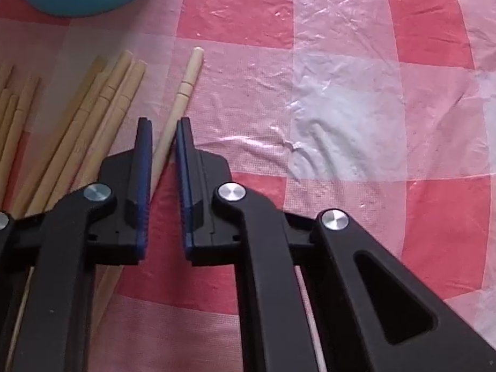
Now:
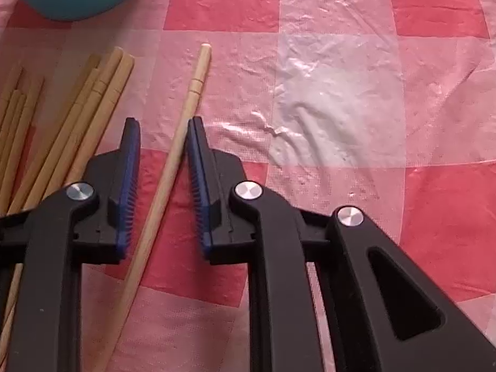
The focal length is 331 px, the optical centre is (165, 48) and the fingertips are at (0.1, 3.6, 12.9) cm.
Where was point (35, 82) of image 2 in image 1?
[29, 82]
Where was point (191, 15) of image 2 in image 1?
[206, 24]
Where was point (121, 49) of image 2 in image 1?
[131, 54]
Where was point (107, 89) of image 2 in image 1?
[115, 95]
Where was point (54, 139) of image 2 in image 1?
[57, 144]
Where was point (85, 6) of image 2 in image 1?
[91, 4]
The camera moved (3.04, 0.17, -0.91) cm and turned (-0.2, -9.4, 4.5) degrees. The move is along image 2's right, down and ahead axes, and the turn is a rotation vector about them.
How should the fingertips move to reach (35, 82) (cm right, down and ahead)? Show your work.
In image 1: (29, 82)
Lens distortion: small
With the camera's turn undone = (29, 82) rotated by (0.2, 9.4, -4.5) degrees = (92, 87)
Shift in x = 92 − 35 = 57 px
Pixels from centre = 92 − 165 = -73 px
Depth = (focal length × move right − pixels from centre × move ahead) / shift = (331 × 3.04 − (-73) × (-0.91)) / 57 = (1006.24 − 66.43) / 57 = 939.81 / 57 = 16.5 cm
Right of the camera ≈ -6.9 cm
Down from the camera ≈ 1.8 cm
From the fingertips = (right, down, depth) − fingertips = (-6.9, 1.8, 16.5) − (0.1, 3.6, 12.9) = (-7.0, -1.8, 3.6) cm
Between the fingers? no
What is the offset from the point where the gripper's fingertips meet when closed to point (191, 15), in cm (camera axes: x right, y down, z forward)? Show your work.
In image 1: (206, 24)
Lens distortion: small
With the camera's turn undone = (206, 24) rotated by (0.2, 9.4, -4.5) degrees = (261, 17)
Shift in x = 261 − 191 = 70 px
Pixels from centre = 261 − 165 = 96 px
Depth = (focal length × move right − pixels from centre × move ahead) / shift = (331 × 3.04 − 96 × (-0.91)) / 70 = (1006.24 − (-87.36)) / 70 = 1093.6 / 70 = 15.6 cm
Right of the camera = (x − centre x) × depth / focal length = (191 − 165) × 15.6 / 331 = 1.2 cm
Down from the camera = (y − centre y) × depth / focal length = (15 − 48) × 15.6 / 331 = -1.6 cm
From the fingertips = (right, down, depth) − fingertips = (1.2, -1.6, 15.6) − (0.1, 3.6, 12.9) = (1.1, -5.2, 2.7) cm
Between the fingers? no
